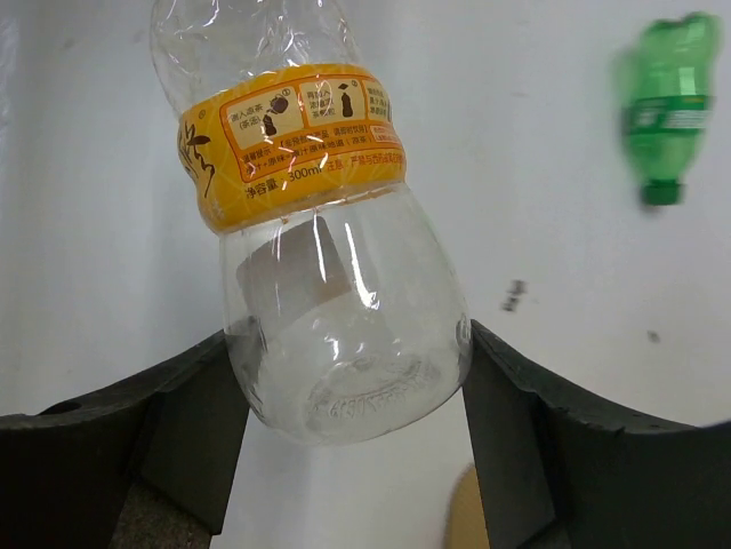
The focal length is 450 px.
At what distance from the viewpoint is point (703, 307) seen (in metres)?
0.460

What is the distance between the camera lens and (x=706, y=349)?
1.511ft

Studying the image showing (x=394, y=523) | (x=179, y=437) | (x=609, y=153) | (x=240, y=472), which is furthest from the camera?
(x=609, y=153)

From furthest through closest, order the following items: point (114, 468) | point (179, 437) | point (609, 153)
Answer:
point (609, 153) → point (179, 437) → point (114, 468)

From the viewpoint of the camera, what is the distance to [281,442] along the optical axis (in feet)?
1.045

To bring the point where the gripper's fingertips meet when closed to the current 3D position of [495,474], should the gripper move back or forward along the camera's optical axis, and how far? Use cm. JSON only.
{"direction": "back", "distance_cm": 4.8}

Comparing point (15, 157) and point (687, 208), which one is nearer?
point (15, 157)

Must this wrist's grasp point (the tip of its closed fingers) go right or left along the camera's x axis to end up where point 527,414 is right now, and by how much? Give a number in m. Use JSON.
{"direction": "right", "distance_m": 0.033}

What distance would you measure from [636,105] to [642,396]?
0.896 feet

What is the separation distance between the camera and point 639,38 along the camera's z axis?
0.431 m

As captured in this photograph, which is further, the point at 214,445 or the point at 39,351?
the point at 39,351

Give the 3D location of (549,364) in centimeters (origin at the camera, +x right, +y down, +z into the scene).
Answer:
(15.4, 8.2, 39.5)

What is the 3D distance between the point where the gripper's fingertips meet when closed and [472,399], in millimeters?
44

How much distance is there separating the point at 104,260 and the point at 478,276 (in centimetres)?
27.2

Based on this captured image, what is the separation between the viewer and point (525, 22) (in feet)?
1.271

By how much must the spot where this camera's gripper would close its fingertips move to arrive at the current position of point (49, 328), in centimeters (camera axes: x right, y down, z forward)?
(-19.4, 1.6, 12.2)

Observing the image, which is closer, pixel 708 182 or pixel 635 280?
pixel 635 280

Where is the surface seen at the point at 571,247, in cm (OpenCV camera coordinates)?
(17.7, -2.1, 40.4)

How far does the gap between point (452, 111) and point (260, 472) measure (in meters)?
0.311

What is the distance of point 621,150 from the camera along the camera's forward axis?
1.390 ft

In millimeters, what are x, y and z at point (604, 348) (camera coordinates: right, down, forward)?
(214, 72, 416)

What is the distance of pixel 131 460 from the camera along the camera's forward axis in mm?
70

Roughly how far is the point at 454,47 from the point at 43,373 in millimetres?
374

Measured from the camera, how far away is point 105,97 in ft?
0.928

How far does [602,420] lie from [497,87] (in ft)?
1.198

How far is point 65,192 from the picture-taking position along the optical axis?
27.5 cm

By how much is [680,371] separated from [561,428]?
1.578 ft
